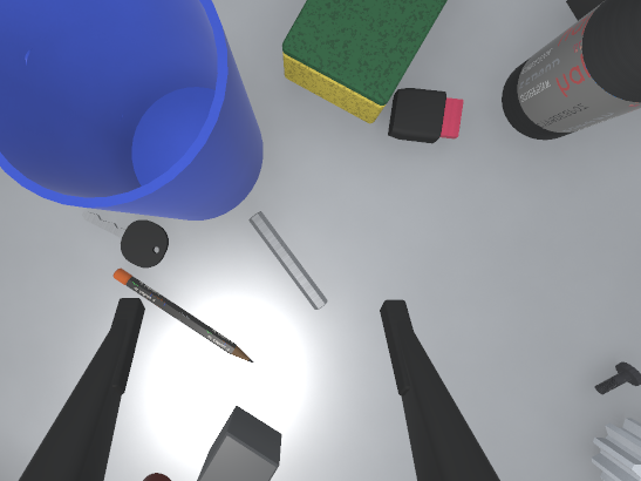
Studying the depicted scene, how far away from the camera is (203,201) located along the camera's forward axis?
150mm

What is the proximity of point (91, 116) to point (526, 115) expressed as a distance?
220mm

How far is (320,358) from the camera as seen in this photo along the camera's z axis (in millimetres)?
218

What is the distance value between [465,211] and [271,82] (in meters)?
0.135

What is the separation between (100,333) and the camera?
20.9 cm

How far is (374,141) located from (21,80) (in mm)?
171

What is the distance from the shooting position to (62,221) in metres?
0.206

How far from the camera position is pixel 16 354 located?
8.07 inches

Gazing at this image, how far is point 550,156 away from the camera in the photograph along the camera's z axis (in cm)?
22.5

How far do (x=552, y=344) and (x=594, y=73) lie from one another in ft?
0.463

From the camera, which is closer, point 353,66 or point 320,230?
point 353,66

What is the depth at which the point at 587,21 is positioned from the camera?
164mm

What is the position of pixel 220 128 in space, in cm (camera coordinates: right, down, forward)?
(-3.1, -3.5, 10.9)

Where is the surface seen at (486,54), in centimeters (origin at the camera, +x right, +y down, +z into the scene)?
(9.2, -10.5, 22.1)

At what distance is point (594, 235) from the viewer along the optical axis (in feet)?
0.745

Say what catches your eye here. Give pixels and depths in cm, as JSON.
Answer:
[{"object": "key", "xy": [136, 239], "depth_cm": 20.6}, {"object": "block", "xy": [241, 458], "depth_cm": 18.5}, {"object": "pencil", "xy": [179, 314], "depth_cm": 20.5}, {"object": "sponge", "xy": [368, 24], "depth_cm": 18.0}, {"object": "plug", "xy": [424, 115], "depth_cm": 20.6}, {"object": "mug", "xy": [113, 87], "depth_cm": 16.6}]
